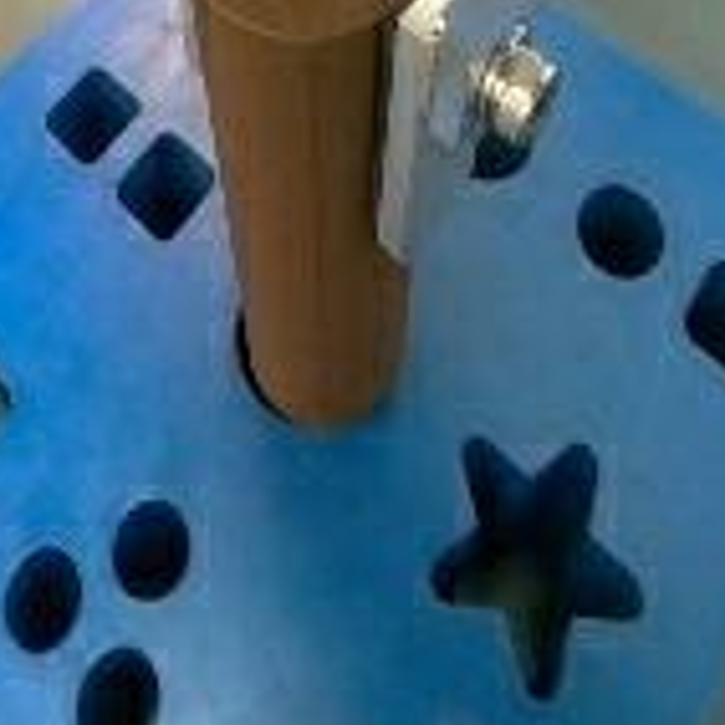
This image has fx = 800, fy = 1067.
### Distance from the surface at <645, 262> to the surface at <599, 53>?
50mm.

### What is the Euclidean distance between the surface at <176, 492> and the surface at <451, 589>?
70mm.

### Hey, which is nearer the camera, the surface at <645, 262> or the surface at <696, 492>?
The surface at <696, 492>.

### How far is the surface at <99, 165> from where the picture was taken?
223mm.

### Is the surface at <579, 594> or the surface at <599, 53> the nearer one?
The surface at <579, 594>.

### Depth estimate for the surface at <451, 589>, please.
203mm.

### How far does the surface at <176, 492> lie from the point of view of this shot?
190mm.

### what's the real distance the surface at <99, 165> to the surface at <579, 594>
155mm.

